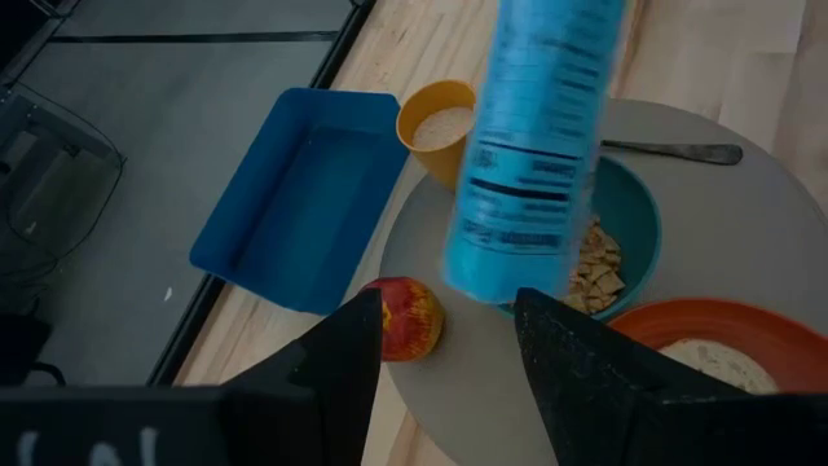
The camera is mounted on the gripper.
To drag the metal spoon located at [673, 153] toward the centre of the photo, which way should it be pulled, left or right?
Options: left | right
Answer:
left
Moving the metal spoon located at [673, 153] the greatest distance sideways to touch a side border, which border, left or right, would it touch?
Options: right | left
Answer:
left
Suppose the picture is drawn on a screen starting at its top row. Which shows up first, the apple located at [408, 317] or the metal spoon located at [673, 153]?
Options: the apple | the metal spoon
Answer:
the metal spoon
